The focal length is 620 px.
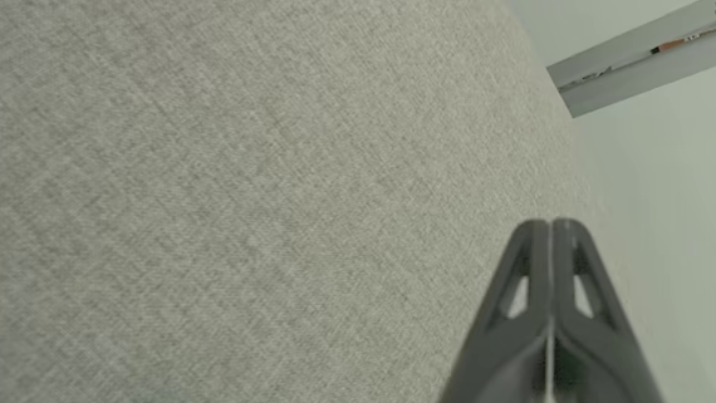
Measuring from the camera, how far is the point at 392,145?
23.9 cm

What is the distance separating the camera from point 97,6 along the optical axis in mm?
176

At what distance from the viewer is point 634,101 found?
684 millimetres

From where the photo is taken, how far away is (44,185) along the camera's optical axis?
0.509 ft

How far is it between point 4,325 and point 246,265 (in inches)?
2.21

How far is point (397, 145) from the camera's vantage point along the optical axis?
0.241 m

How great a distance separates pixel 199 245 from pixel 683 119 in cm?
66.5

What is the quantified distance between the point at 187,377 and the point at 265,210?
0.051m

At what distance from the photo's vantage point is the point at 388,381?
202 mm

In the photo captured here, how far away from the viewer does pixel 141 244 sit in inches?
6.49

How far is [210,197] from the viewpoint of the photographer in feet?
0.590

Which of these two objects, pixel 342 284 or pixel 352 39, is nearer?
pixel 342 284

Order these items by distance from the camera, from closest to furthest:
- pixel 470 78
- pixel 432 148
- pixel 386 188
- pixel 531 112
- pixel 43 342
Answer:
pixel 43 342 → pixel 386 188 → pixel 432 148 → pixel 470 78 → pixel 531 112

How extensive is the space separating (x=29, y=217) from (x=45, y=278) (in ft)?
0.044

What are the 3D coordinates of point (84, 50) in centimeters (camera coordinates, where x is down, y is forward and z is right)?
(-3.7, 17.0, -6.4)

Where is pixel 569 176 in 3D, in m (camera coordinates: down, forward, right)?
(-0.016, 0.358, 0.128)

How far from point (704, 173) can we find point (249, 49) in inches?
26.62

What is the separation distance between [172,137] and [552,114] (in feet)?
0.848

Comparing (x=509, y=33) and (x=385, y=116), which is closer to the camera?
(x=385, y=116)

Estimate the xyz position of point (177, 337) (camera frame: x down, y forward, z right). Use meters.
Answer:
(0.033, 0.164, -0.042)

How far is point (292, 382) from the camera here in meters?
0.180

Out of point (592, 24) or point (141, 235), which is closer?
point (141, 235)

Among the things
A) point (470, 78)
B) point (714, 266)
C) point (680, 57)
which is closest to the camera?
point (470, 78)
